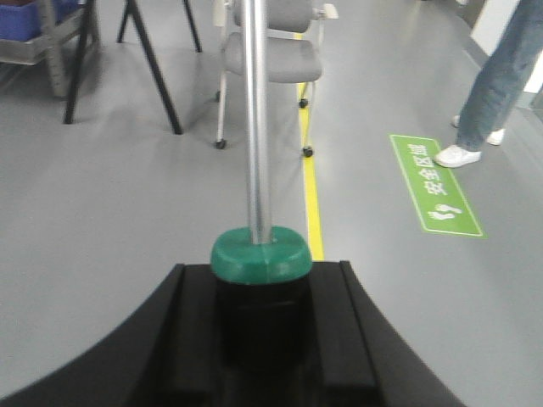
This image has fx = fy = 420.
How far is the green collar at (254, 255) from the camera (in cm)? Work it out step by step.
Physical span ≈ 2.5 cm
Opposite edges: (210, 257), (309, 254)
Apparent span = sqrt((309 - 210)^2 + (257 - 254)^2) = 99 px
Depth = focal length * physical span / apparent span = 420 * 2.5 / 99 = 10.6 cm
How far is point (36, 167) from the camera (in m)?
1.81
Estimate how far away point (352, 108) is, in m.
2.55
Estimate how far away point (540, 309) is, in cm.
154.7
